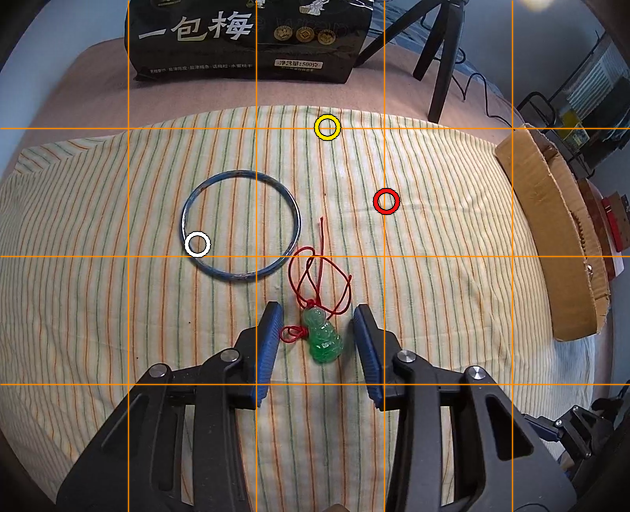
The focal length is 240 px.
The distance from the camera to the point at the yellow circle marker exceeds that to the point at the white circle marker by 0.052 meters.
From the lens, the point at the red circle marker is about 0.160 meters away.
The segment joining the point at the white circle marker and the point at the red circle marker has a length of 0.123 meters.
